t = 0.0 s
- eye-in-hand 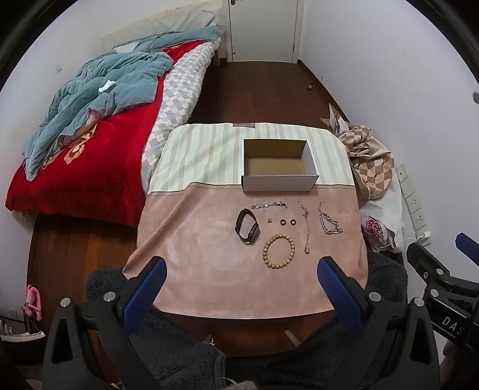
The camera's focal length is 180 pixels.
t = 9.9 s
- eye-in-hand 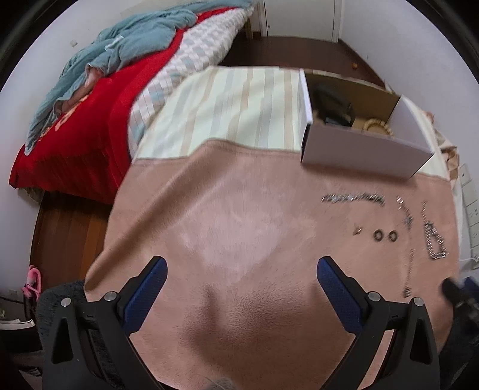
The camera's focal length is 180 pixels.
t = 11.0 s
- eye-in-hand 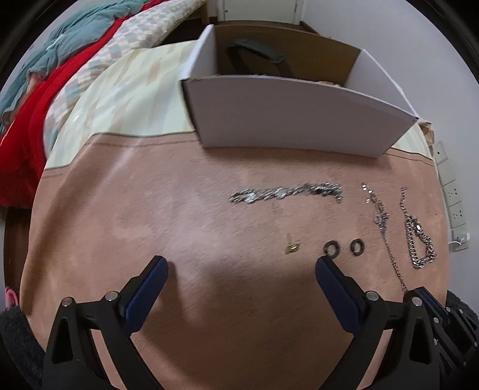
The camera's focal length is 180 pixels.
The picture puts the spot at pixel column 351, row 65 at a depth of 5.7 in.
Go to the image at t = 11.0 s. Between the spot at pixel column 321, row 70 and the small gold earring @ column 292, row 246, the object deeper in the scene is the spot at pixel column 321, row 70.
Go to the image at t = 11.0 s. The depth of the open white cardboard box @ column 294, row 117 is 4.4 in.
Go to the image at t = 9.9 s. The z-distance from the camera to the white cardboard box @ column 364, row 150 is 6.5 in.
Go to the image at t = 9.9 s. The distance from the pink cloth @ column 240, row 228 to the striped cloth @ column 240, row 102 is 8.0 in.
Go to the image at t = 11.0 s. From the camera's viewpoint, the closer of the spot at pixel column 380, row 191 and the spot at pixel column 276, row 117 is the spot at pixel column 276, row 117.
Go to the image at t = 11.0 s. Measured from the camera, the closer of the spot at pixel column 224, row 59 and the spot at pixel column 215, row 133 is the spot at pixel column 215, row 133.
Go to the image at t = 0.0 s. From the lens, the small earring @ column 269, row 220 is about 16.5 in away.
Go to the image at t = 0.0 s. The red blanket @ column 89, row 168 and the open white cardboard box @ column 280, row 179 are 24.1 in apart.
